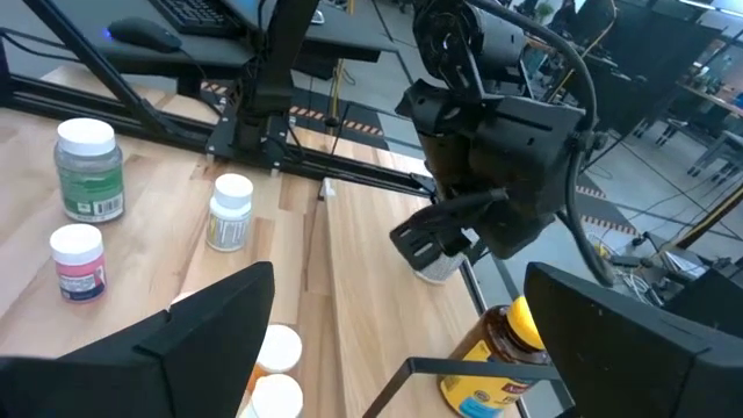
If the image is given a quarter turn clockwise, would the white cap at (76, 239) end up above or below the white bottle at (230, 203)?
above
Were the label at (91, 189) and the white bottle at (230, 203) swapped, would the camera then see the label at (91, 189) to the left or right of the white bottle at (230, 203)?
right
